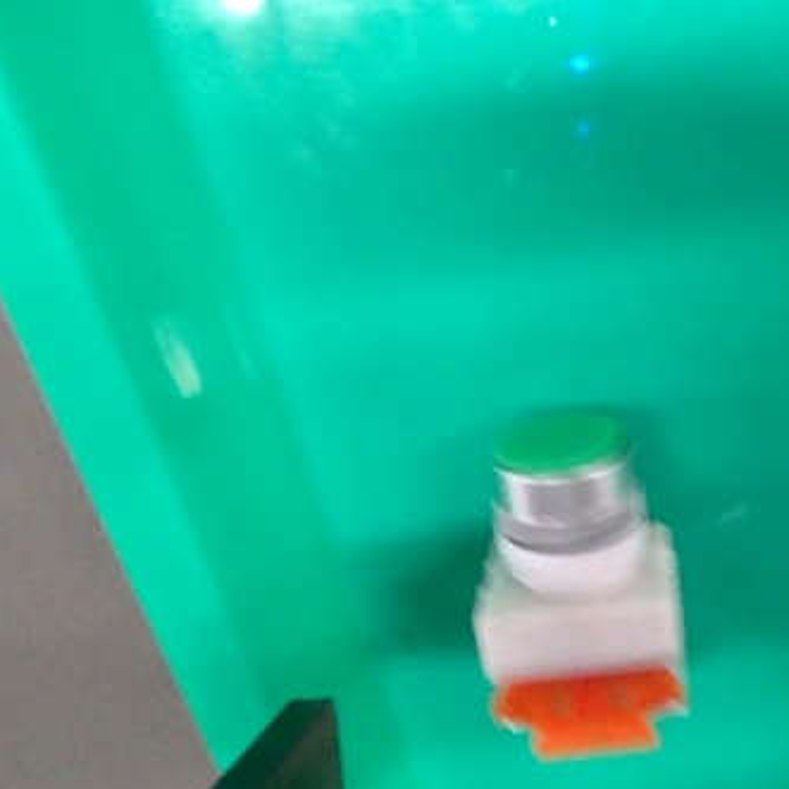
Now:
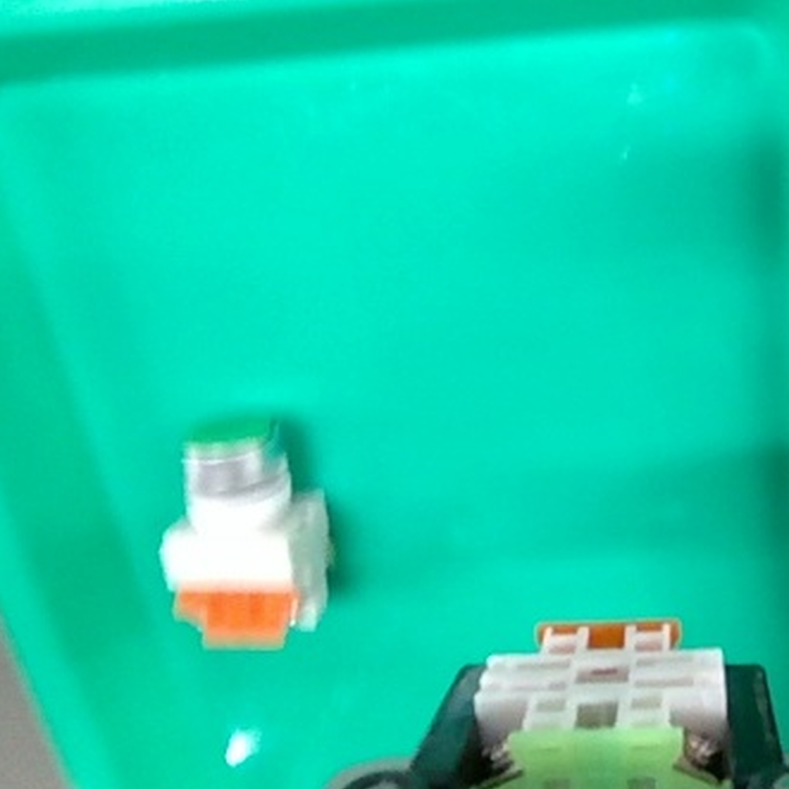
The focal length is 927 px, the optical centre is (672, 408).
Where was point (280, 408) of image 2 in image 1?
[596, 403]
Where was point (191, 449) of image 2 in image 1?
[511, 467]
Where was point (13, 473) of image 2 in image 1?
[231, 540]
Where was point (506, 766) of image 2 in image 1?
moved
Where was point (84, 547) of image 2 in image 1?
[322, 635]
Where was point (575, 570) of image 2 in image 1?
out of view
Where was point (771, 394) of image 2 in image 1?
out of view
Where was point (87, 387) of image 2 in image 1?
[308, 398]
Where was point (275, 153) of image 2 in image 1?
out of view
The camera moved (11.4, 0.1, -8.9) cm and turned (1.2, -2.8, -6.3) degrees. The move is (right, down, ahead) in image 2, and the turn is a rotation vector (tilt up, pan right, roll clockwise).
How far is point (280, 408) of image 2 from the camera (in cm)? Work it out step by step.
Same point in image 1: (596, 403)
Lens distortion: small
Without the rotation = (596, 403) rotated by (-1.2, 2.8, 6.3) degrees = (641, 417)
Shift in x = 641 - 280 = 361 px
Pixels from centre = 641 - 672 = -31 px
Depth = (focal length * move right - pixels from centre * move ahead) / shift = (927 * 11.4 - (-31) * (-8.9)) / 361 = (10567.8 - 275.9) / 361 = 10291.9 / 361 = 28.5 cm
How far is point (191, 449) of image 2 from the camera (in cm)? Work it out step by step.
Same point in image 1: (511, 467)
Lens distortion: small
Without the rotation = (511, 467) rotated by (-1.2, 2.8, 6.3) degrees = (551, 471)
Shift in x = 551 - 191 = 360 px
Pixels from centre = 551 - 672 = -121 px
Depth = (focal length * move right - pixels from centre * move ahead) / shift = (927 * 11.4 - (-121) * (-8.9)) / 360 = (10567.8 - 1076.9) / 360 = 9490.9 / 360 = 26.4 cm
